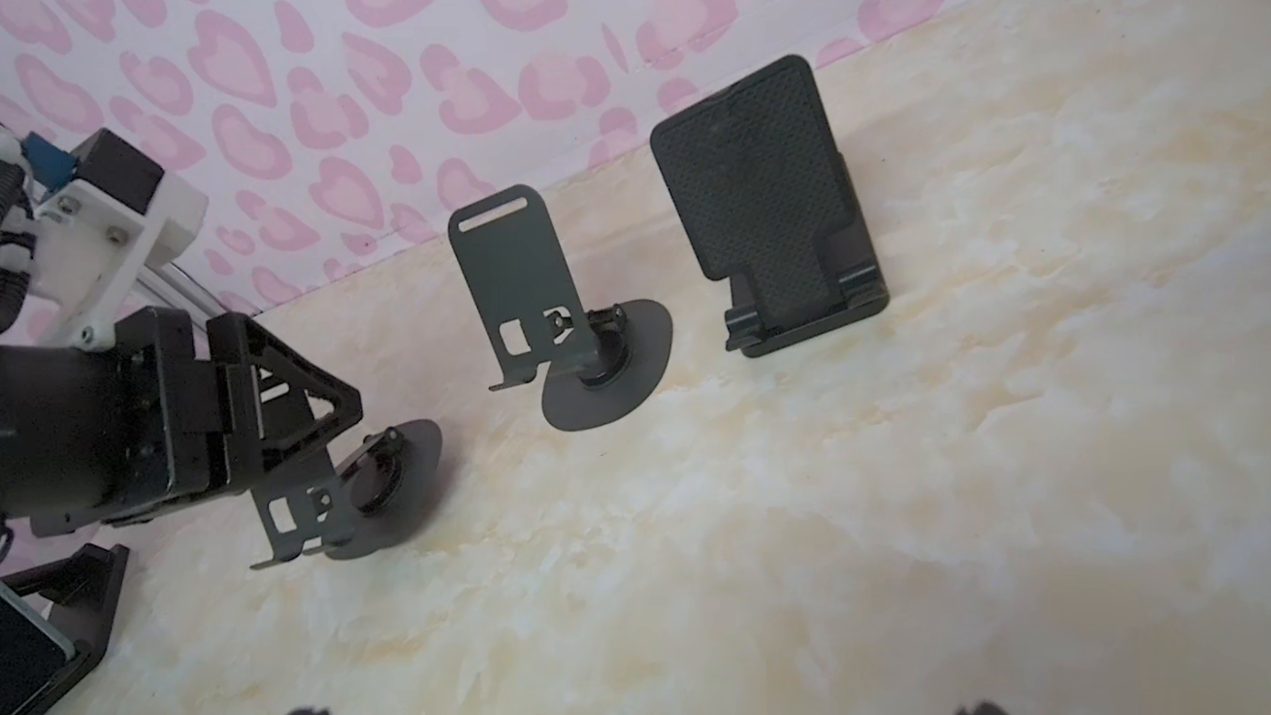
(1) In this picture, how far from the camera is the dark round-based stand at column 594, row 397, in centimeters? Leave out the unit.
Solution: 34.8
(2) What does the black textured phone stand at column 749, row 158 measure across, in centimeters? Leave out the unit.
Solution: 6.8
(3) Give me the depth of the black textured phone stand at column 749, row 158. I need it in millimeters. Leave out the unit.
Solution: 265
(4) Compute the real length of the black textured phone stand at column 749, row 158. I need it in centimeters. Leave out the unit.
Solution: 10.5
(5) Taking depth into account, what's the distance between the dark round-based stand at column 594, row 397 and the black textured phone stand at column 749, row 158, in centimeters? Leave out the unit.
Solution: 14.3
